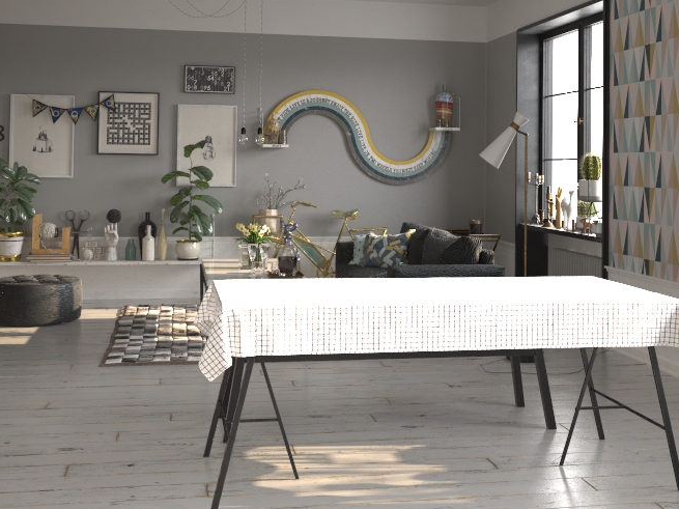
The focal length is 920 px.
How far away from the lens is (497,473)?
4.09 m

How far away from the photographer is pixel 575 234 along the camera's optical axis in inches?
292

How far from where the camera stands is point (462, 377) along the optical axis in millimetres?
5858

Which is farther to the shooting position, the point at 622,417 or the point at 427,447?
the point at 622,417

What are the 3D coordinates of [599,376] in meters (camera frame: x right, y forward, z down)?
(1.64, 5.93, 0.76)

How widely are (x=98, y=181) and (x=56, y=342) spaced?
8.04 feet

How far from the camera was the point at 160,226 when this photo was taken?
899 centimetres

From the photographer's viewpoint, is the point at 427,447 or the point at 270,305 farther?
the point at 427,447

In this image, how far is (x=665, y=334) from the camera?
12.4 ft

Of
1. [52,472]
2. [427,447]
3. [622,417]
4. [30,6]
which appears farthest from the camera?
[30,6]

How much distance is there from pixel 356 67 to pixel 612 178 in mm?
3322

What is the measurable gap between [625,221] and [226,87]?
4193 mm

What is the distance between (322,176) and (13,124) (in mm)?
3013

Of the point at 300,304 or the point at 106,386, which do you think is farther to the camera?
the point at 106,386

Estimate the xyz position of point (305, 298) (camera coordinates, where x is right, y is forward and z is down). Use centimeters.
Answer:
(-14, 370, 17)

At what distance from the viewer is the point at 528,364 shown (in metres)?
6.27

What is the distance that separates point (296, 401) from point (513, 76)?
183 inches

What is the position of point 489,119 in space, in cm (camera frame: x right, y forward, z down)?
(155, 936, -138)

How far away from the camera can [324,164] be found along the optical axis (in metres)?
9.22

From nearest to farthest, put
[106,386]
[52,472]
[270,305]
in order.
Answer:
[270,305] → [52,472] → [106,386]

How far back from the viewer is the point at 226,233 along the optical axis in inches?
359

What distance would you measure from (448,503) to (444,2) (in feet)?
21.3

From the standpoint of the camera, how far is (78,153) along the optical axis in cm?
878
